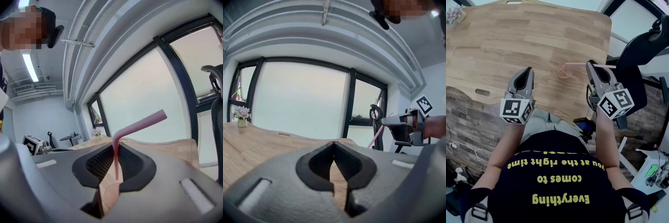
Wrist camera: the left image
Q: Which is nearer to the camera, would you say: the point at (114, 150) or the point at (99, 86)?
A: The point at (114, 150)
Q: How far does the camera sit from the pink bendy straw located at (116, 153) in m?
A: 0.099 m
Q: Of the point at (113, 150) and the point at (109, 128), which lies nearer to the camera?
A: The point at (113, 150)
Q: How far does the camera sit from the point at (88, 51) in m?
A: 0.716 m
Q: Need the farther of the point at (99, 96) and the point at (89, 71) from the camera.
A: The point at (99, 96)
